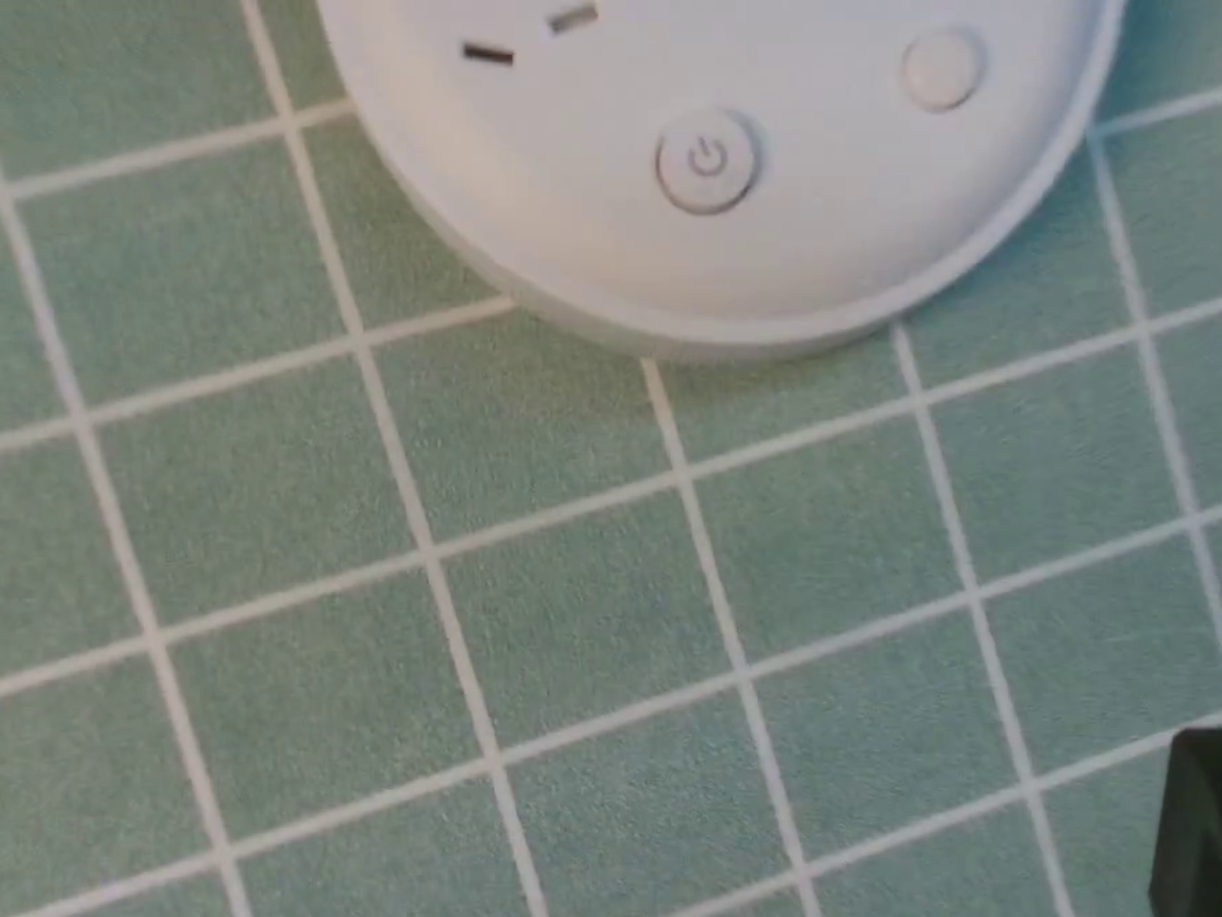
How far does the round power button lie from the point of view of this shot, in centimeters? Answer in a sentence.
I'd estimate 18.8 centimetres.
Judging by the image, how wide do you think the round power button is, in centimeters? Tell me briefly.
Around 1.5 centimetres across.
